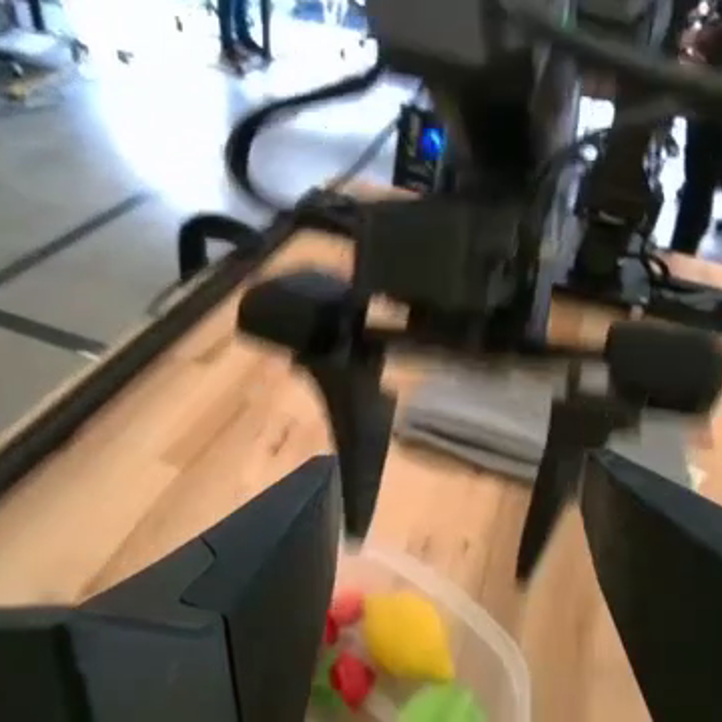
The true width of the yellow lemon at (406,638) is 4.5 cm.
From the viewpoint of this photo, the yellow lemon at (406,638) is 35.0 cm away.
